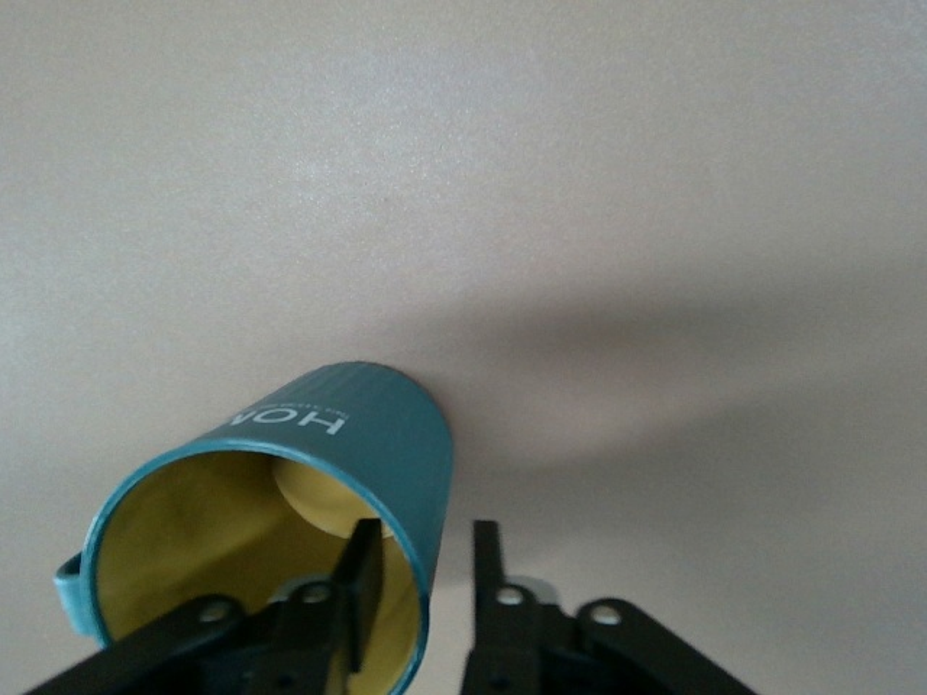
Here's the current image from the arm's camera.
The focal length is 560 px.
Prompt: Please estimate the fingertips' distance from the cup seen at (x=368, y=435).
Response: 41 mm

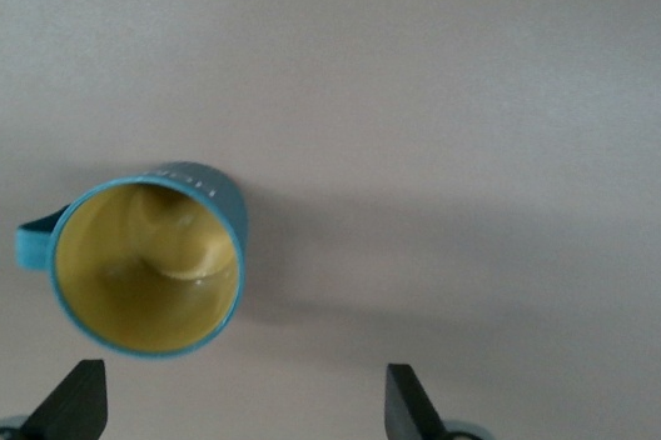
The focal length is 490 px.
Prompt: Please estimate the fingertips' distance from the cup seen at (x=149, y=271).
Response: 152 mm

